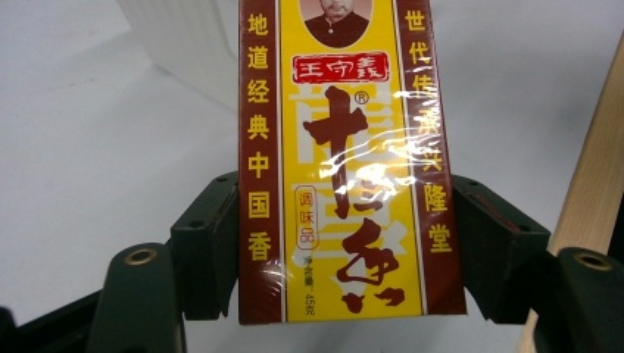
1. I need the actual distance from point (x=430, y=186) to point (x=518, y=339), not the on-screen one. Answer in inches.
4 inches
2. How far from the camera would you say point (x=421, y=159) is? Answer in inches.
3 inches
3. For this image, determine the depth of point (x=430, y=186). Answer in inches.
3 inches
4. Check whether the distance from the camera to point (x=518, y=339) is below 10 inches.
yep
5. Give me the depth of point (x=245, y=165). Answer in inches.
3 inches
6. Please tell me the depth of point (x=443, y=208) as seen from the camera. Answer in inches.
3 inches
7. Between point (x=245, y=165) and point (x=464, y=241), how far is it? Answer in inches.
2 inches
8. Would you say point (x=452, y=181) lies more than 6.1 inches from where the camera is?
nope
